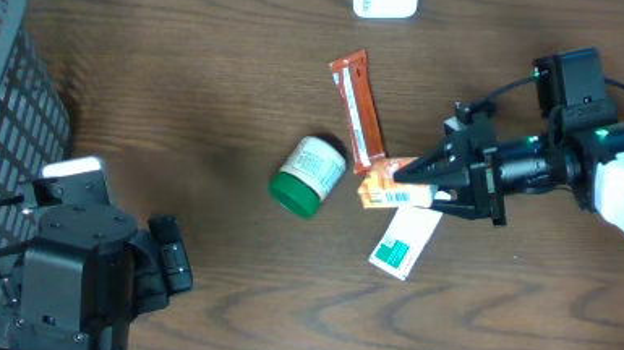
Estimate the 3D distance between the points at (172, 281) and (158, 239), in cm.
3.8
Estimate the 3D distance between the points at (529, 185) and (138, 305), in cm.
37.4
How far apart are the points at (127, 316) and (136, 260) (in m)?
0.06
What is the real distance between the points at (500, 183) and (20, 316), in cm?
43.5
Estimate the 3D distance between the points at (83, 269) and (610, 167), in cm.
40.3
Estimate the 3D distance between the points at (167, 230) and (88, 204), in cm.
11.6
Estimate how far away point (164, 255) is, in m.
0.59
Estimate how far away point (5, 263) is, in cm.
56.5
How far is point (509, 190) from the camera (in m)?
0.72
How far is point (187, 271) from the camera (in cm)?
60.3
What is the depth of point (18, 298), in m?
0.58
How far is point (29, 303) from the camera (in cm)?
43.5
